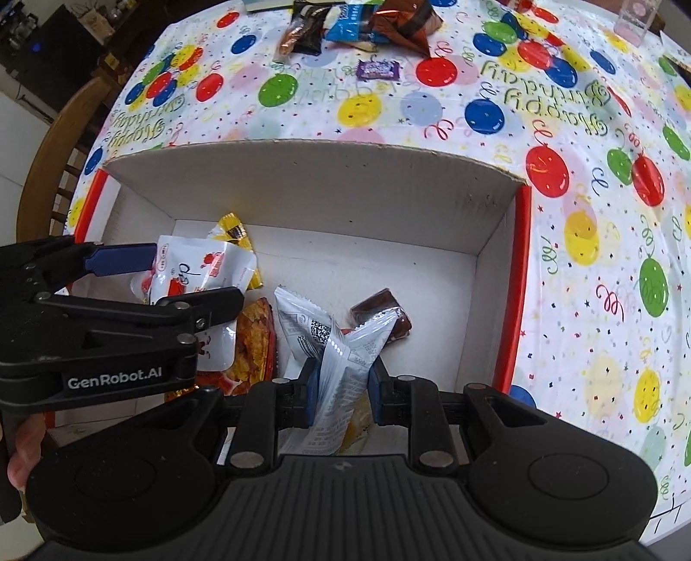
### What depth would a depth sensor at the camera report for the spot at (130,181)?
Options: 10cm | 20cm
20cm

### Estimate the distance between the camera and the spot at (267,180).
Options: 29cm | 8cm | 19cm | 12cm
19cm

### Is the spot at (278,108) out past 70cm from the camera?
Options: No | Yes
No

### In this picture, how far from the camera is the spot at (308,289)?
Options: 43cm | 24cm
24cm

